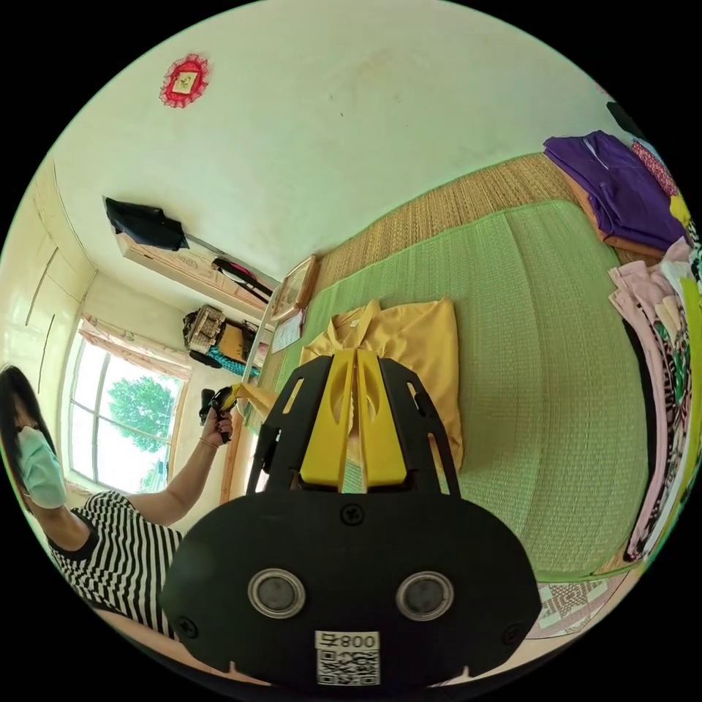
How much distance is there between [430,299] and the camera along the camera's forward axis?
1.886ft

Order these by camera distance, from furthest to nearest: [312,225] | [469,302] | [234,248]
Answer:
[234,248] → [312,225] → [469,302]

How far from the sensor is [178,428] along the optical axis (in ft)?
9.907

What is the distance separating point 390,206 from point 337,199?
27.4 centimetres

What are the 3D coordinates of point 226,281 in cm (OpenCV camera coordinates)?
(-155.2, -91.2, 211.9)

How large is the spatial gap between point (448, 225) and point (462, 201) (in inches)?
5.35

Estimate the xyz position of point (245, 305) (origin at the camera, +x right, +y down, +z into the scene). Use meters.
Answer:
(-1.598, -0.748, 2.723)

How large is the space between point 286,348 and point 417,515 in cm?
130.8

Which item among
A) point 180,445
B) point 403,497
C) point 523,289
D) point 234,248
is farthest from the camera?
point 180,445

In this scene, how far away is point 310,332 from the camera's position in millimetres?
1082

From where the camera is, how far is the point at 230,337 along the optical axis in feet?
10.008

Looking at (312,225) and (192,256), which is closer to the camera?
(312,225)

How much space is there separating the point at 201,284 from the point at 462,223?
3.043m

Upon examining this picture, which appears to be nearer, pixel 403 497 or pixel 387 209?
pixel 403 497

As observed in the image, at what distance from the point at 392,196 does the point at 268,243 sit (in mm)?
947

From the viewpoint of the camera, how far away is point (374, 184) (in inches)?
29.72

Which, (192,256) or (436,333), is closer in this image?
(436,333)

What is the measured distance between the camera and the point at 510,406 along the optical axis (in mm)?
331

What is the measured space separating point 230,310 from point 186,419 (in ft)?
8.013

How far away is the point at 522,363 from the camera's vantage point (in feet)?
1.109

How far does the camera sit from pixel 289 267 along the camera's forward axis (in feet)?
5.107

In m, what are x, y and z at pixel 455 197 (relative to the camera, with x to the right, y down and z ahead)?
(0.400, -0.622, 0.602)

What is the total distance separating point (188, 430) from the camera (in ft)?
10.259
